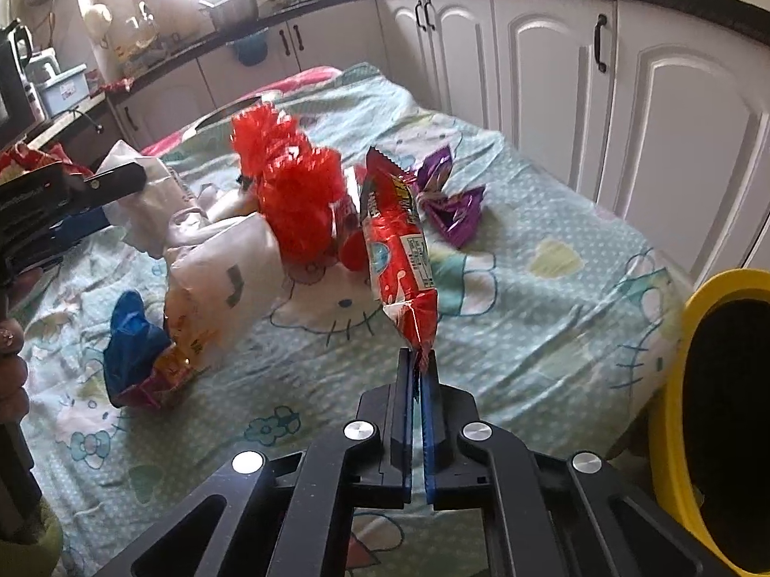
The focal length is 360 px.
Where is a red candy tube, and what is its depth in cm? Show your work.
Position in the image: (401, 268)
Opposite edges: (370, 263), (426, 252)
Size in pixels = √((426 - 370)² + (263 - 252)²) = 57 px
True size ≈ 2.2 cm
Depth = focal length × true size / size in pixels = 360 × 2.2 / 57 = 13.9 cm
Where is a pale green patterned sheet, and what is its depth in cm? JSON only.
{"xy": [561, 312], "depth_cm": 16.9}
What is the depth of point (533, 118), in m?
0.851
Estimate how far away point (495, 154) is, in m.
0.278
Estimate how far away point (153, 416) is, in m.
0.154
